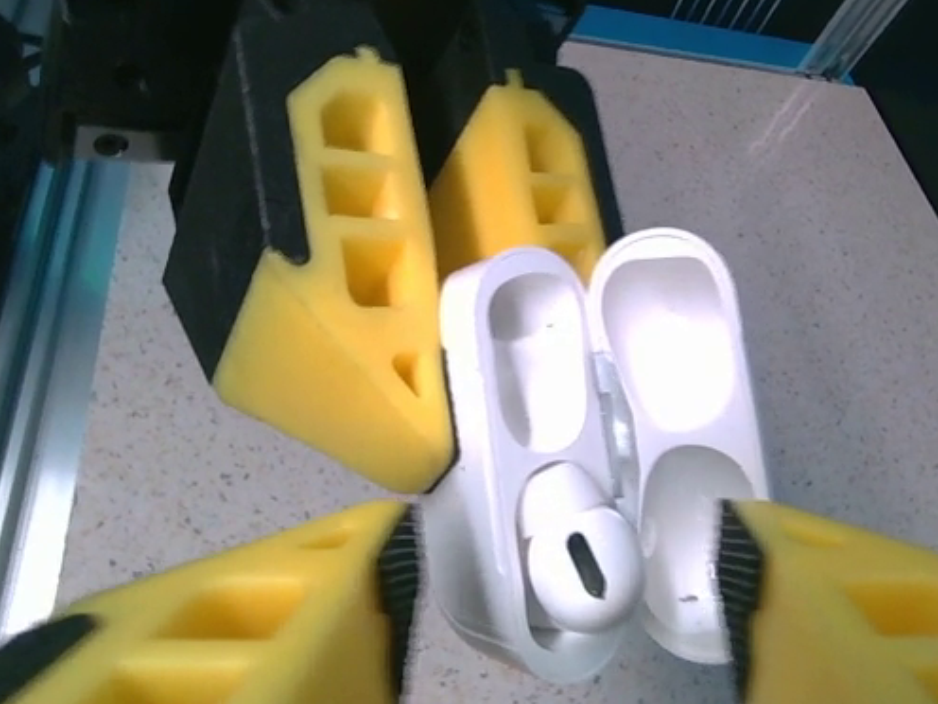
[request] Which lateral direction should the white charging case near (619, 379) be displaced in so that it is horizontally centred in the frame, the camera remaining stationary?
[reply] left
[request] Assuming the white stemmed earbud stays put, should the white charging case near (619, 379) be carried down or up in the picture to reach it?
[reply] down
